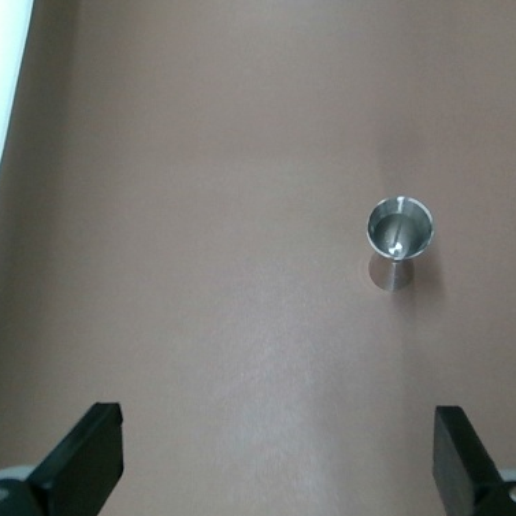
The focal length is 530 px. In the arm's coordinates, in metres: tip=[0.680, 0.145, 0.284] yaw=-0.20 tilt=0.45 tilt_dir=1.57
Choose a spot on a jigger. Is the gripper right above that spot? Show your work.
Jigger: at (398, 225)
Where the gripper would land: (338, 409)
Offset right in the image ≈ 0.054 m
Offset up in the image ≈ 0.129 m
Image right, in the arm's axes = (cos(yaw), sin(yaw)) = (cos(-0.20), sin(-0.20)) = (0.980, -0.199)
Image up, in the arm's axes = (-sin(yaw), cos(yaw)) = (0.199, 0.980)
Move = offset right * image right + offset up * image up = 0.054 * (0.980, -0.199) + 0.129 * (0.199, 0.980) = (0.079, 0.116) m
Goal = tip + move = (0.680, 0.145) + (0.079, 0.116) = (0.759, 0.261) m
Distance to move = sqrt(0.079^2 + 0.116^2) = 0.140 m
Lined up (within 0.02 m)? 0.140 >= 0.02, so no
